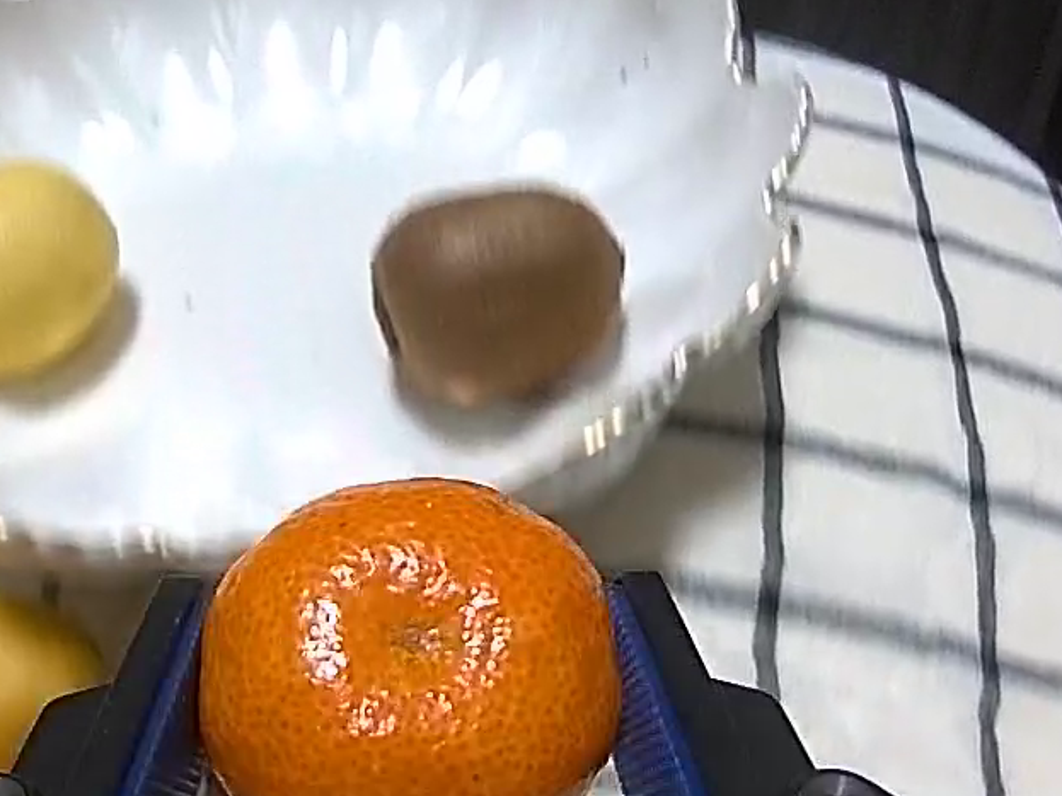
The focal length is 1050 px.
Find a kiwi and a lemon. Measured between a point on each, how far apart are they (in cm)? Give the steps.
Kiwi: pixel (490, 285), depth ≈ 24.6 cm
Lemon: pixel (16, 263), depth ≈ 26.2 cm
Offset across the image ≈ 12.2 cm
Depth offset = 26.2 - 24.6 = 1.6 cm
Straight-line distance = sqrt(offset across the image^2 + depth offset^2) = sqrt(12.2^2 + 1.6^2) = 12.3 cm
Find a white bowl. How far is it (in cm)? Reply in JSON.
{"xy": [263, 77], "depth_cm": 37.9}
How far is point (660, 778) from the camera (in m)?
0.085
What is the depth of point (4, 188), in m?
0.271
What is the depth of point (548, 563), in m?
0.106
